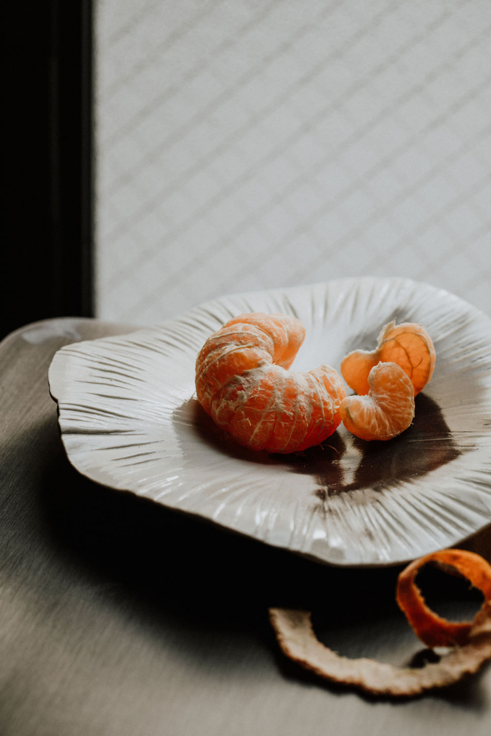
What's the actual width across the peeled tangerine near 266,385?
5.6 cm
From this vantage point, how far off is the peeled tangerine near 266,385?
34.3 cm
